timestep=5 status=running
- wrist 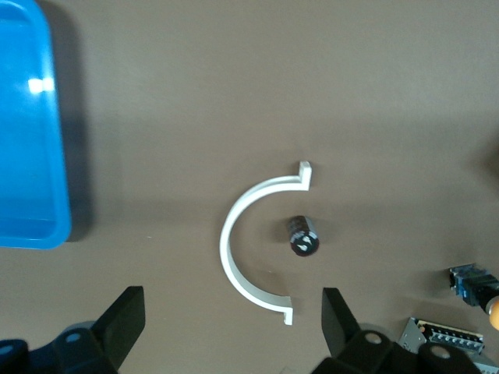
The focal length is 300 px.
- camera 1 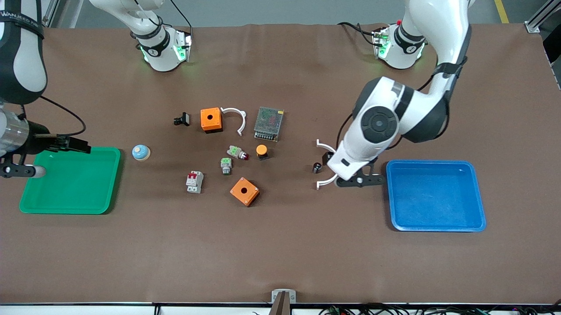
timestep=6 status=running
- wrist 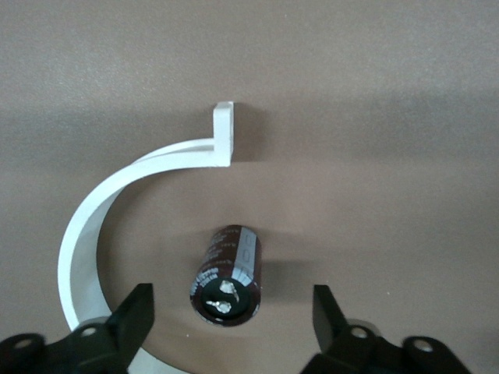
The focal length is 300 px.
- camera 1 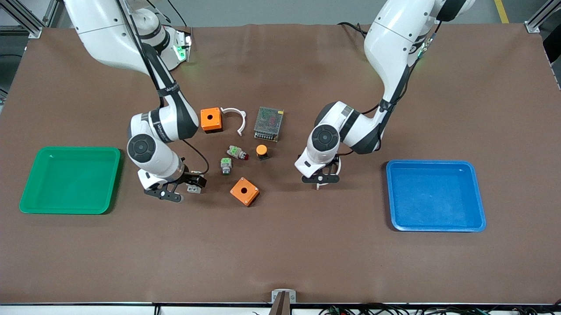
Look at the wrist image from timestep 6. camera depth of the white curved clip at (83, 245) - 6.0 inches
